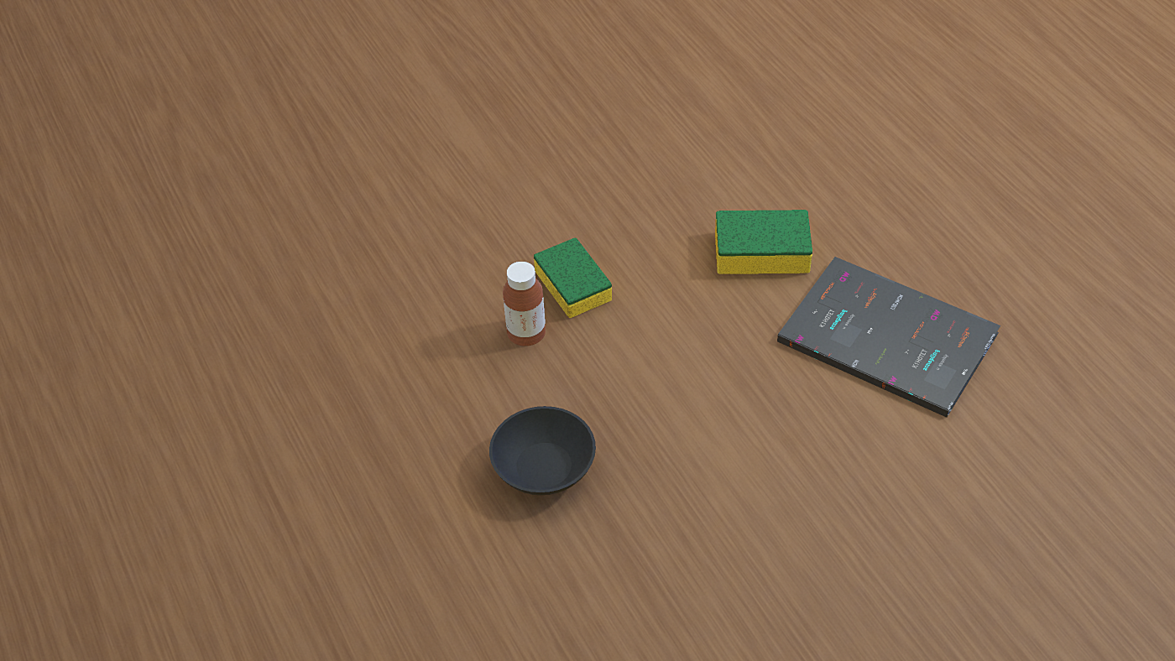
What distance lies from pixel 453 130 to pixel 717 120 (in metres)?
0.33

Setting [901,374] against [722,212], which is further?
[722,212]

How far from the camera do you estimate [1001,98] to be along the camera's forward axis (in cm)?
189.5

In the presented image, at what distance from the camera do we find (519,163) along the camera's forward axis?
1.84 meters

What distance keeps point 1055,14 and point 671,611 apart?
41.59 inches

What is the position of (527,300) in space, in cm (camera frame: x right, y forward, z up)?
(-6.4, 159.6, 3.2)

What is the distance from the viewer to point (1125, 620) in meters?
1.41

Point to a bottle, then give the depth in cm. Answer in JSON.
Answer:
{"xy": [524, 305], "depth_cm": 159.8}

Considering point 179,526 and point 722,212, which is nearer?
point 179,526

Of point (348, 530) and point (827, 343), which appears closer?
point (348, 530)

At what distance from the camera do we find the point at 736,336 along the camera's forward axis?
1.65 meters

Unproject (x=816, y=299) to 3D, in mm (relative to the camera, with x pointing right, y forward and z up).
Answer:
(255, 1664, 34)

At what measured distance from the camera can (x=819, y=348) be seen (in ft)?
5.31

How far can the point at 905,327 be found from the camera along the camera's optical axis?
5.361 feet

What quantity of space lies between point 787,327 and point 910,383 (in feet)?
0.48

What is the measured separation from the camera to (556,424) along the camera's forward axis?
155.4 cm

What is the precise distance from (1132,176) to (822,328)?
1.530 feet

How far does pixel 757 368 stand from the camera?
5.308 feet
